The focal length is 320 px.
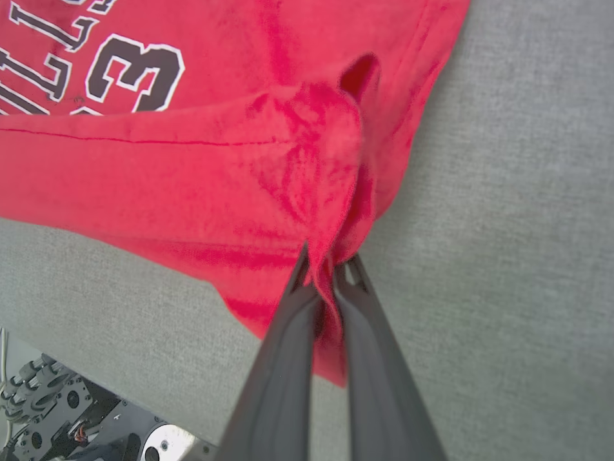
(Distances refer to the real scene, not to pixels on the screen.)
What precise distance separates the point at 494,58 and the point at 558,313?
4.32 inches

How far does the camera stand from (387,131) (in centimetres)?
13.1

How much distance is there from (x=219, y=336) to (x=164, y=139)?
4.27 inches

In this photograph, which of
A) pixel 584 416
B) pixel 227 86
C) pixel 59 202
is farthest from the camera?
pixel 59 202

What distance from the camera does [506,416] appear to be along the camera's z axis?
0.123 m

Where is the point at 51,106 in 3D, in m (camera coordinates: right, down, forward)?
(-0.167, -0.081, 0.207)

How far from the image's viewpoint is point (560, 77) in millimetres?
120

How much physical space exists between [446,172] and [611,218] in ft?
0.212

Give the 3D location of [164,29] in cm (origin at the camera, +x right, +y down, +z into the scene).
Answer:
(-8.3, -11.7, 18.2)

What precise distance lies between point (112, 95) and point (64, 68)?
1.99 inches

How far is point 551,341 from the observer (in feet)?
0.387

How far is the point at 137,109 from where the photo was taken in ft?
0.605

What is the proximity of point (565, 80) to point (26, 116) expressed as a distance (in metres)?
0.302

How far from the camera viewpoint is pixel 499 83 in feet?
0.418

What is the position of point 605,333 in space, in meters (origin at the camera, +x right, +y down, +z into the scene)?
(0.115, 0.040, 0.112)

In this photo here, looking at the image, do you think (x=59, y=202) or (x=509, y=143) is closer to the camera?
(x=509, y=143)

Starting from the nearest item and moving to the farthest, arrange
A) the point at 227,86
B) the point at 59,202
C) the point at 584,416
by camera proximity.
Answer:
1. the point at 584,416
2. the point at 227,86
3. the point at 59,202

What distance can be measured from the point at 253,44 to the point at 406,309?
0.151 meters

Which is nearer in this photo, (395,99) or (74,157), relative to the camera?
(395,99)

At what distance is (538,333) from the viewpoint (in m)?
0.119

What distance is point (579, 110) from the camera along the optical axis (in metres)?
0.117

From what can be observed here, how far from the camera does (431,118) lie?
0.443ft

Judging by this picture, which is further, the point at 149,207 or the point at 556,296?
the point at 149,207
